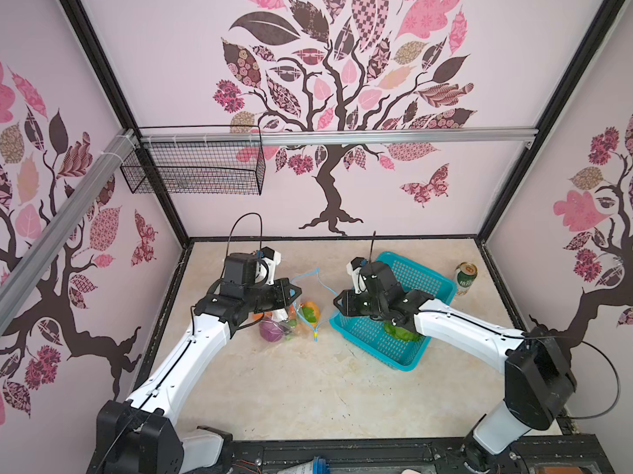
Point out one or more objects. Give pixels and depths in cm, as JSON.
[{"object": "green drink can", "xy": [465, 273], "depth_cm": 98.5}]
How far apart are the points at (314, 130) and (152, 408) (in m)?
0.828
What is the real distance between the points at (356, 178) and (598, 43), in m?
0.676
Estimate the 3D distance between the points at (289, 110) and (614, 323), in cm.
97.5
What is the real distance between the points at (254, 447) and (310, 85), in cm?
95.2
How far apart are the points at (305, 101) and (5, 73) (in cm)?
62.2
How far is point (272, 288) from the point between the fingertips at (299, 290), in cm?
11.2
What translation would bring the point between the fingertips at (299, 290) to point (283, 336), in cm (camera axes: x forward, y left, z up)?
14.0, 5.8, -14.7
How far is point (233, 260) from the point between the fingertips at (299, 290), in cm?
23.6
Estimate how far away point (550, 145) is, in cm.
92.6
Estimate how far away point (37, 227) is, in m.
0.628
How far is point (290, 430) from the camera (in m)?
0.813
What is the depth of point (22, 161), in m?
0.598
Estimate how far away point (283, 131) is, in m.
0.949
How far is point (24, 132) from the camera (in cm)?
60.1
